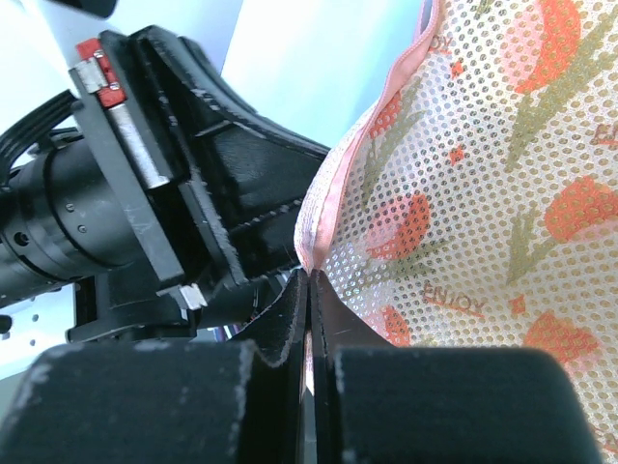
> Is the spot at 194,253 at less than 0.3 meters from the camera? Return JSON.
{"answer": true}
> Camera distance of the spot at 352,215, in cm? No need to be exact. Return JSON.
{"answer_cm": 16}
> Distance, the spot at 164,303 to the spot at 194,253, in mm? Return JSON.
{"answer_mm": 148}
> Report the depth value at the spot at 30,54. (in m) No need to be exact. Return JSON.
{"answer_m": 0.42}
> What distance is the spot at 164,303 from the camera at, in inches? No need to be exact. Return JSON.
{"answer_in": 11}
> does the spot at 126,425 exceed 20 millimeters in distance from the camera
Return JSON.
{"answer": true}
